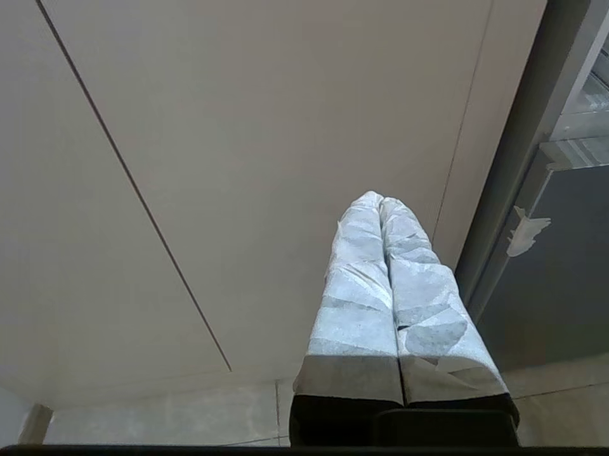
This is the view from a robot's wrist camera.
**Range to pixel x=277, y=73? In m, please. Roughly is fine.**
Approximately 0.47 meters.

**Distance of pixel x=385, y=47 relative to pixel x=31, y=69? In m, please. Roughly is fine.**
0.36 meters

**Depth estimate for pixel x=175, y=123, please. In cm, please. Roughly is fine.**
50 centimeters.

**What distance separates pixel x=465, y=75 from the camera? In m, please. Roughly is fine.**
Approximately 0.50 meters.

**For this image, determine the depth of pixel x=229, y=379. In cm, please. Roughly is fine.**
Maybe 107 centimeters.

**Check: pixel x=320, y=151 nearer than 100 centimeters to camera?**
Yes

